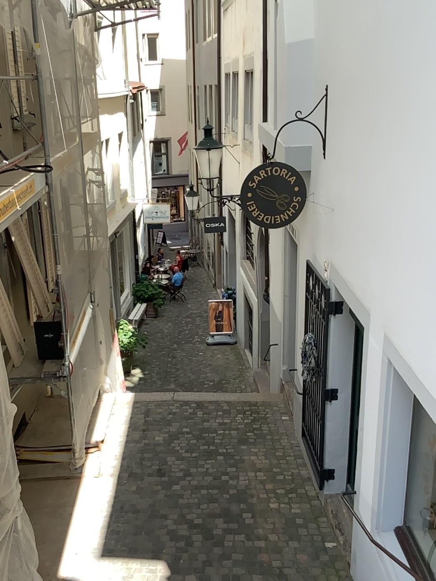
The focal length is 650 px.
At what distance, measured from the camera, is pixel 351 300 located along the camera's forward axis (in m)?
4.89

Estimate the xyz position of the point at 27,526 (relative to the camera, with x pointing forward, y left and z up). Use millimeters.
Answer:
(4497, 1338, -1662)

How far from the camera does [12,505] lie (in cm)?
428

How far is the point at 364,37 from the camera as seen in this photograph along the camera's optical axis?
4.24m

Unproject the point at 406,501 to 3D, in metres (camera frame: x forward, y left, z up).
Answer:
(4.22, -1.23, -1.38)

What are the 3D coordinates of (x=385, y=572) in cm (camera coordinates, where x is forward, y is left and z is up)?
(418, -109, -183)

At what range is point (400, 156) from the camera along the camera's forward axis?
11.6 feet

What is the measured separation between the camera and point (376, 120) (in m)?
3.98

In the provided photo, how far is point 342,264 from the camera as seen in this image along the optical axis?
5028 millimetres

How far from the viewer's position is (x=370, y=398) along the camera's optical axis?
14.9ft

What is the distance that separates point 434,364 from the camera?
10.3ft

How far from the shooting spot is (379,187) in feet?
12.9
